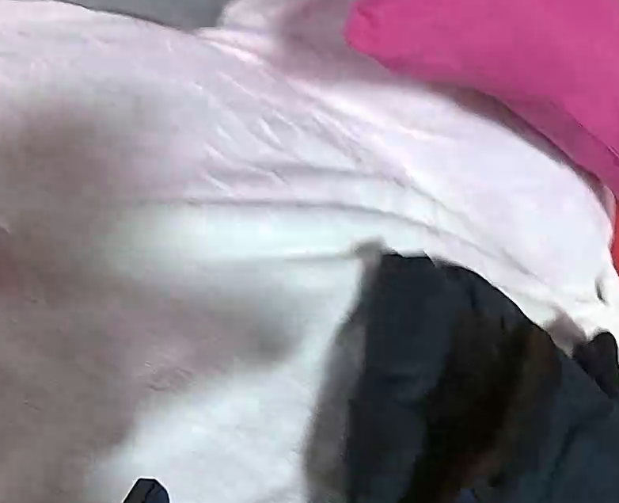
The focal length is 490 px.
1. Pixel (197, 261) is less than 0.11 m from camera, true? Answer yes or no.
No
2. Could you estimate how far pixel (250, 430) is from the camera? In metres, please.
Somewhere near 0.181 m.
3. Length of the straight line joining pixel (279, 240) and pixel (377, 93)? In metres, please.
My estimate is 0.191 m.
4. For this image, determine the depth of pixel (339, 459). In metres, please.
Depth: 0.198 m.
